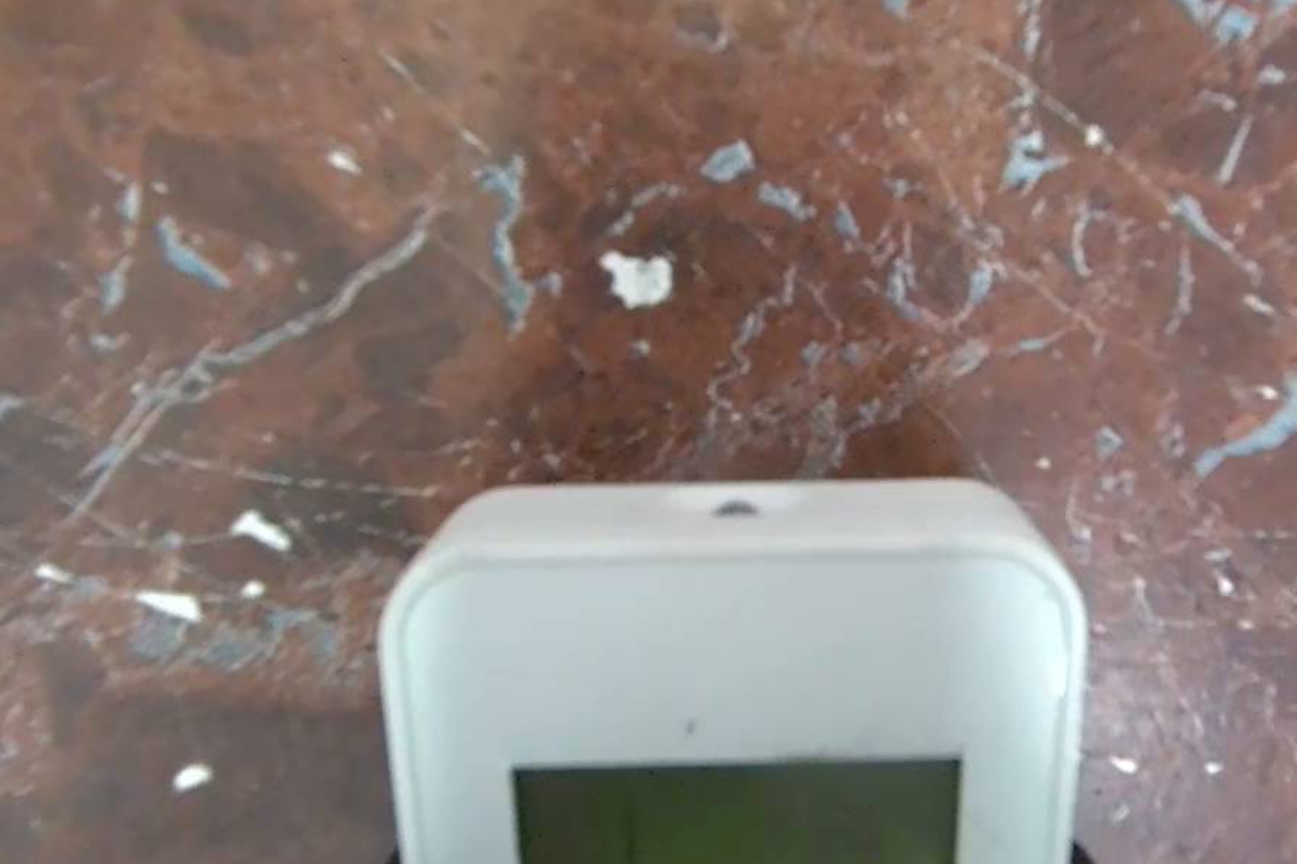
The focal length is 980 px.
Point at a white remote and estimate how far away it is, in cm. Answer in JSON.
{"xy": [730, 630], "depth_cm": 7.3}
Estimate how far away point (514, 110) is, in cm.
8.6
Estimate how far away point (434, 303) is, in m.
0.089
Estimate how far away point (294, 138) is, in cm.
8.5
